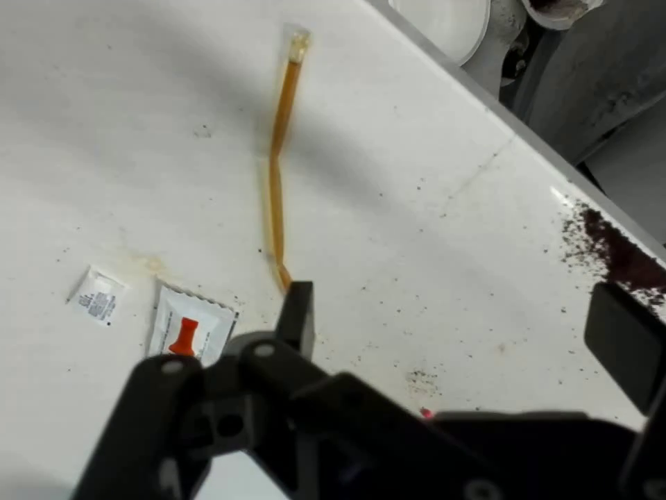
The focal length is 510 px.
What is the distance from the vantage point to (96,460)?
3.30 inches

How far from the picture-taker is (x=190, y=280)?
277 mm

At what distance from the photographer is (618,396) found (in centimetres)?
26.8

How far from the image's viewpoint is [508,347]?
26.4cm

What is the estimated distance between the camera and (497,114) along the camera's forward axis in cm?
21.1

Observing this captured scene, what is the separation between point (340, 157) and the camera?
228 mm

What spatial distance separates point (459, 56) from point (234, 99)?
0.509m

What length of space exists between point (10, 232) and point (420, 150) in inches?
8.75

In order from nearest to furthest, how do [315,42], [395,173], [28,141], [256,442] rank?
[256,442] → [315,42] → [395,173] → [28,141]

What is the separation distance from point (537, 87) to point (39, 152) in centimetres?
52.9

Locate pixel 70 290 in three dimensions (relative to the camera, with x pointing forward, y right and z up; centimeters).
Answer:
(29.5, -14.8, -2.3)

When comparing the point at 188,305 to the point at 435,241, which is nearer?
the point at 435,241

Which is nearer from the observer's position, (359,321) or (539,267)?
(539,267)

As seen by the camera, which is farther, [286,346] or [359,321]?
[359,321]

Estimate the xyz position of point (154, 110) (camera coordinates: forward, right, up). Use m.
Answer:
(0.232, -0.080, 0.063)

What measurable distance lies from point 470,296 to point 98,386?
24.3 cm

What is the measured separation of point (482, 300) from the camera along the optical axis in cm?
25.3

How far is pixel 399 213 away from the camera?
23.6 centimetres

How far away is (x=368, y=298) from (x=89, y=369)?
19.0 centimetres

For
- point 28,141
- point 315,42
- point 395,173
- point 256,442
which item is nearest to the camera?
point 256,442

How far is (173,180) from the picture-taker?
0.815ft

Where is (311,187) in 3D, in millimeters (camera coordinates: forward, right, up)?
(237, -10, 29)

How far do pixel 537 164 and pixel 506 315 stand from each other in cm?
8.1
